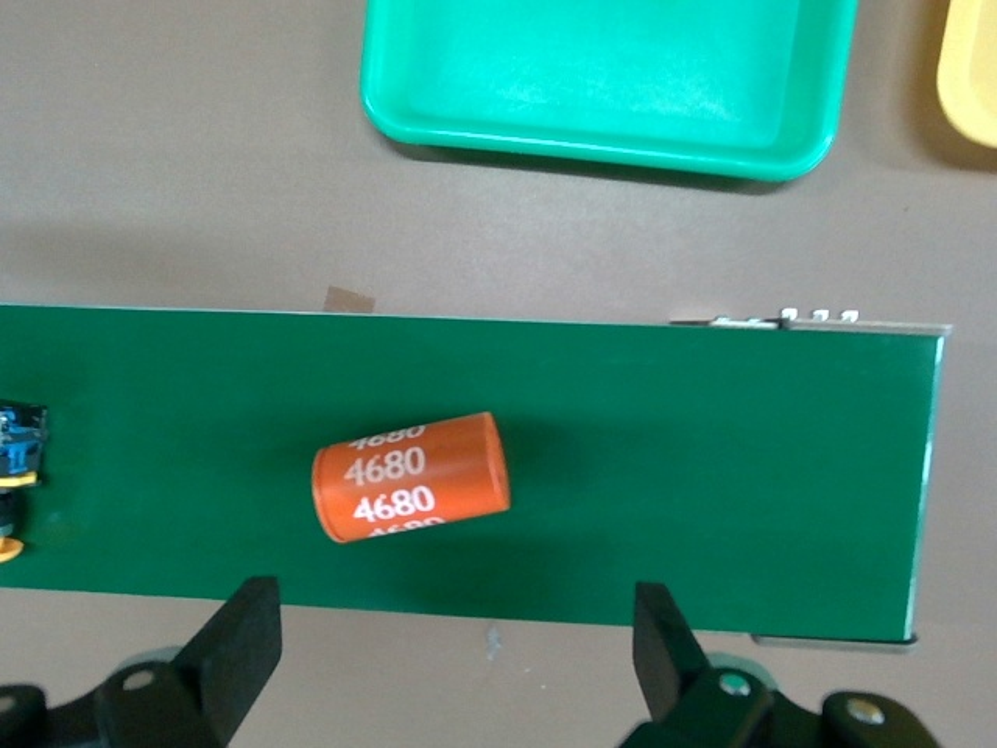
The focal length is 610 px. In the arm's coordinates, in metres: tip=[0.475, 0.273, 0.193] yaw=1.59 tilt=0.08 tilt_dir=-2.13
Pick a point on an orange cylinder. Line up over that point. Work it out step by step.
Orange cylinder: at (433, 474)
Where the gripper would land: (488, 509)
Offset right in the picture ≈ -0.022 m
Offset up in the picture ≈ 0.014 m
Picture right, in the arm's axes = (cos(yaw), sin(yaw)) = (cos(1.59), sin(1.59)) = (-0.019, 1.000)
Picture up, in the arm's axes = (-sin(yaw), cos(yaw)) = (-1.000, -0.019)
Move = offset right × picture right + offset up × picture up = -0.022 × (-0.019, 1.000) + 0.014 × (-1.000, -0.019) = (-0.014, -0.022) m
Goal = tip + move = (0.475, 0.273) + (-0.014, -0.022) = (0.461, 0.251) m
Distance to move = √((-0.014)² + (-0.022)²) = 0.026 m
Lined up before the move (within 0.02 m)? 0.026 ≥ 0.02, so no
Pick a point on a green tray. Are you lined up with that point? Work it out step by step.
Green tray: at (718, 86)
Where the gripper would land: (488, 509)
Offset right in the picture ≈ 0.121 m
Offset up in the picture ≈ 0.208 m
Picture right, in the arm's axes = (cos(yaw), sin(yaw)) = (cos(1.59), sin(1.59)) = (-0.019, 1.000)
Picture up, in the arm's axes = (-sin(yaw), cos(yaw)) = (-1.000, -0.019)
Move = offset right × picture right + offset up × picture up = 0.121 × (-0.019, 1.000) + 0.208 × (-1.000, -0.019) = (-0.210, 0.117) m
Goal = tip + move = (0.475, 0.273) + (-0.210, 0.117) = (0.265, 0.390) m
Distance to move = √((-0.210)² + 0.117²) = 0.240 m
Lined up (within 0.02 m)? 0.240 ≥ 0.02, so no
